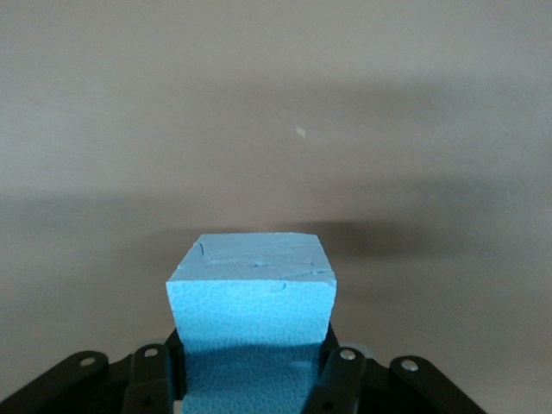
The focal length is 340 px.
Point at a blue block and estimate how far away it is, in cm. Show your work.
Location: (252, 295)
Opposite edges: (175, 323), (328, 323)
Span in the image = 328 - 175 = 153 px
Actual span ~ 5.3 cm
Distance = focal length * actual span / span in the image = 340 * 5.3 / 153 = 11.8 cm
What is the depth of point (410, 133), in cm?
26.4
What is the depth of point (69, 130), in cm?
24.1
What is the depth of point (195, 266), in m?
0.12
